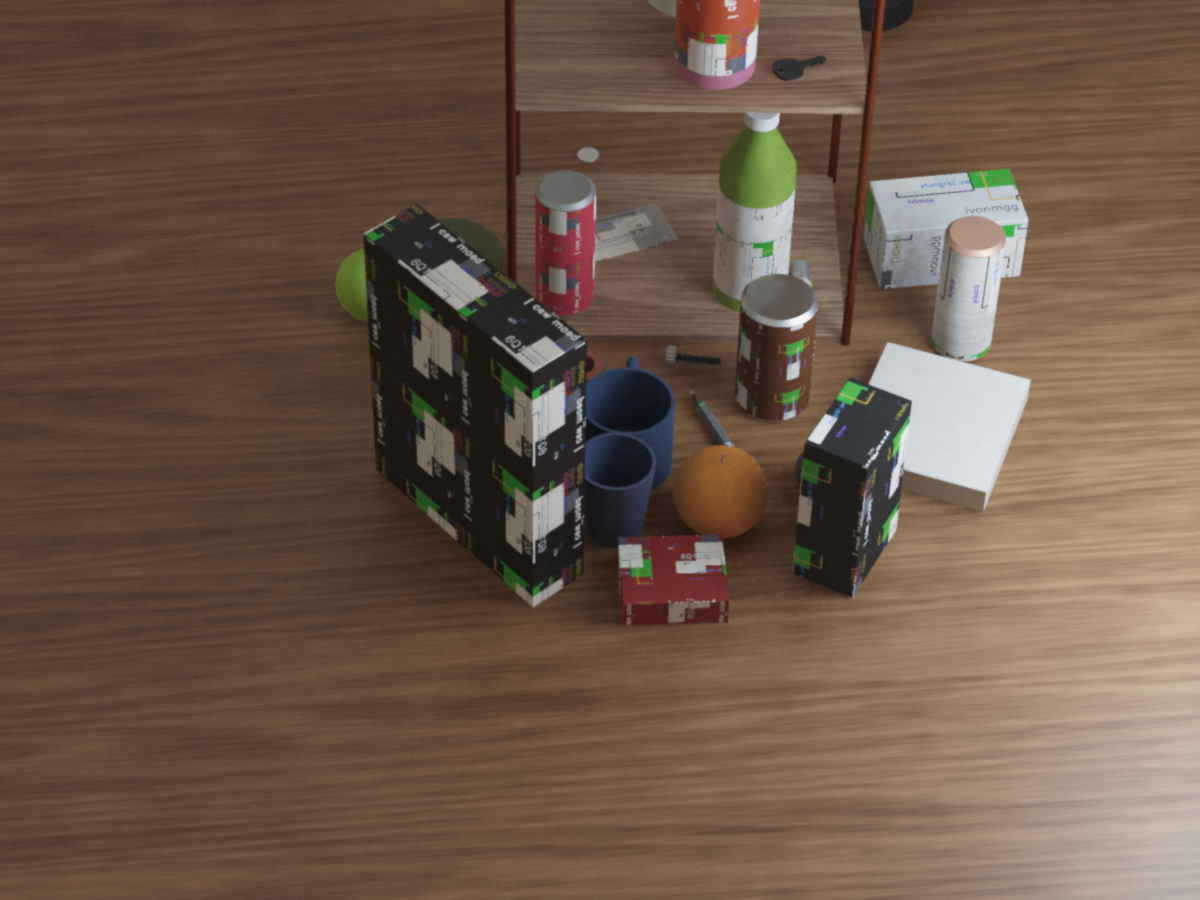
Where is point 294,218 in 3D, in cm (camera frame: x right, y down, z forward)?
(-28.4, -21.5, 285.1)

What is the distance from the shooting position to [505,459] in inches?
95.80

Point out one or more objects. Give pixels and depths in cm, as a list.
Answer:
- bolt [685, 357]: 271.5 cm

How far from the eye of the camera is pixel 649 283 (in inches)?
109.75

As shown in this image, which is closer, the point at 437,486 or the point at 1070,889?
the point at 1070,889

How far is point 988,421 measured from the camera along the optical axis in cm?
264.6

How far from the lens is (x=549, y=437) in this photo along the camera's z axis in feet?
7.861

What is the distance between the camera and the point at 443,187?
113.55 inches

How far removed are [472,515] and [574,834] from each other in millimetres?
304

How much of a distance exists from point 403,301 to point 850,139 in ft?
2.185

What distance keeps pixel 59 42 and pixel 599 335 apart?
2.210ft

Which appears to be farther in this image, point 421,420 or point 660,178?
point 660,178

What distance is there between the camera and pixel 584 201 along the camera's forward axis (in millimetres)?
2664

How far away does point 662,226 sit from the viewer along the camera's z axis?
2.840 meters

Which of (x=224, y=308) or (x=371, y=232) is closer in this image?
(x=371, y=232)

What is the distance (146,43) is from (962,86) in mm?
803

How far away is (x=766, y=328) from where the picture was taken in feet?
8.511

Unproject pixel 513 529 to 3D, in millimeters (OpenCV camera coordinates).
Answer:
(-70, 64, 2483)
